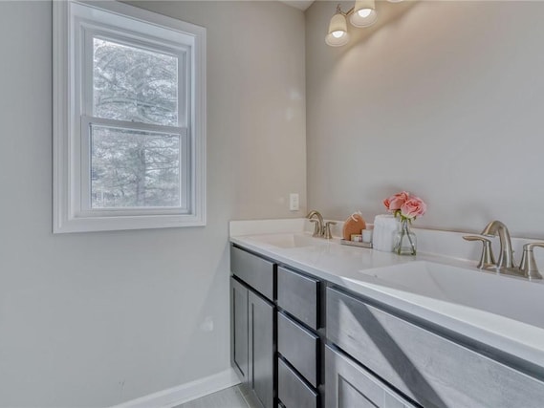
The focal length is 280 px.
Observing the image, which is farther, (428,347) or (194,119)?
(194,119)

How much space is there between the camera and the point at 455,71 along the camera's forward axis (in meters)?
1.13

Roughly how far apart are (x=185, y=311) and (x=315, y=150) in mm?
1359

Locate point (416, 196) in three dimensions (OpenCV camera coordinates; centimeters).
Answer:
(69, -4, 129)

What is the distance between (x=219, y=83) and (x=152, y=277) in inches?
49.0

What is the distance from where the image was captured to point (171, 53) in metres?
1.77

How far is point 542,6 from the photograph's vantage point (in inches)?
34.5

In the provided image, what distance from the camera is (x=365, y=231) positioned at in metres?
1.46

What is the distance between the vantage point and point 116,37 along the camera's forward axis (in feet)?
5.33

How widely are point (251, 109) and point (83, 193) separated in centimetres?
110

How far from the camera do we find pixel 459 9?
1.11m

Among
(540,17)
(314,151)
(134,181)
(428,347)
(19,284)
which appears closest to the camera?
(428,347)

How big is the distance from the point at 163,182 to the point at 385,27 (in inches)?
60.0

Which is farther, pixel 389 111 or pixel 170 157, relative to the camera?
pixel 170 157

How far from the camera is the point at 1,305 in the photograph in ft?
4.37

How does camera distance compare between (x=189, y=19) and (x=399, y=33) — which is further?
(x=189, y=19)

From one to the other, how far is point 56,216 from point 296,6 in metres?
2.06

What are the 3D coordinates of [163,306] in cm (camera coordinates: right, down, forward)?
(-62, 59, 164)

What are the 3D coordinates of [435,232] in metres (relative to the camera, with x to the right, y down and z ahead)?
(0.72, 0.13, 1.19)

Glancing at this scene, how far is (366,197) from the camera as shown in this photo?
1592 mm

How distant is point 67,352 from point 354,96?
6.79ft

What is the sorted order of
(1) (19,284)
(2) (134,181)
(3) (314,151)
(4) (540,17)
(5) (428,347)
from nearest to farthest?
(5) (428,347) → (4) (540,17) → (1) (19,284) → (2) (134,181) → (3) (314,151)

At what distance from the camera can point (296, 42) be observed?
2.08 metres
